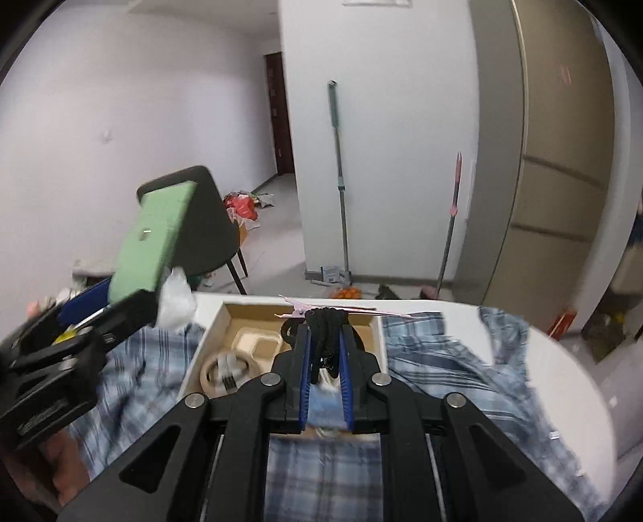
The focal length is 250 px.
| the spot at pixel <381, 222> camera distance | 129.3 cm |
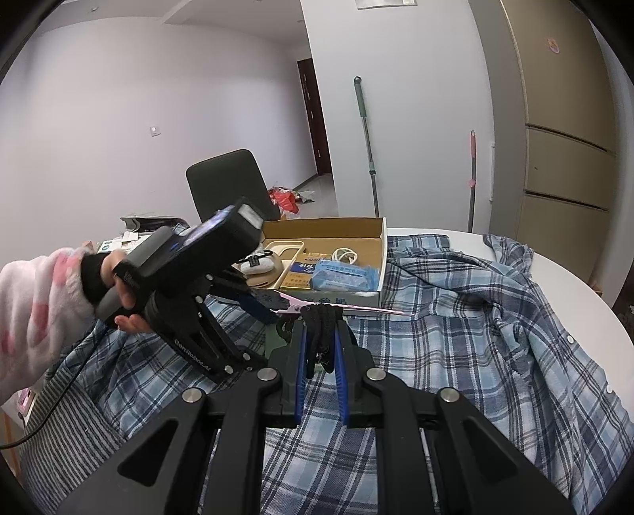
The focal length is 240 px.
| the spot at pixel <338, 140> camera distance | 124.2 cm |
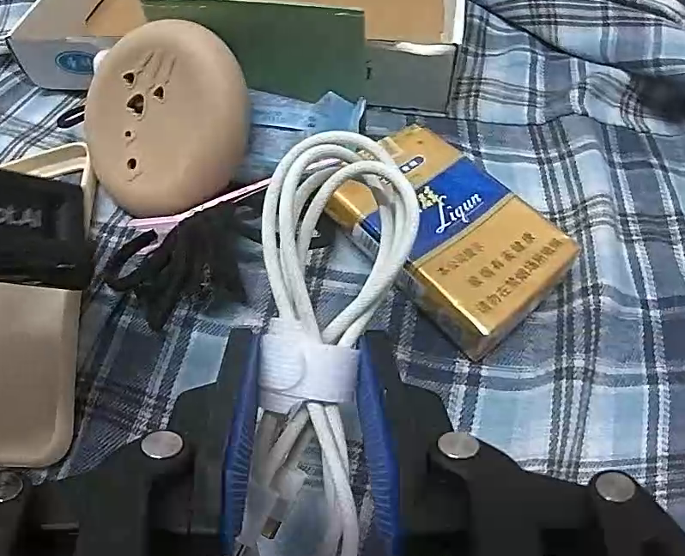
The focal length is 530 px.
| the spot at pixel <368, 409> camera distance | 10.2 cm |
